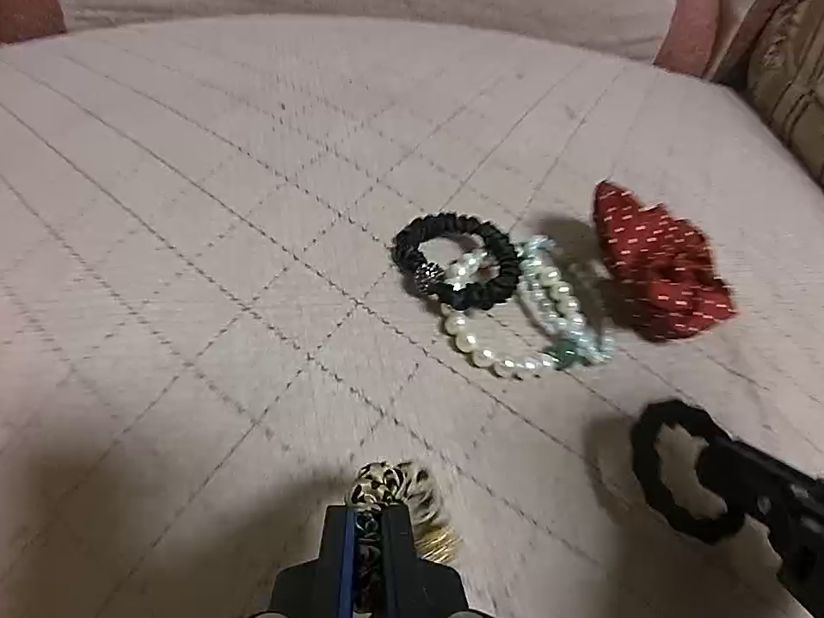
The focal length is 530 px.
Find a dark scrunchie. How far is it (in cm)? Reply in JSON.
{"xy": [480, 296], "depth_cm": 21.4}
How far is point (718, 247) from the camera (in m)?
0.277
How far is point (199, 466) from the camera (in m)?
0.169
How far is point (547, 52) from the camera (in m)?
0.390
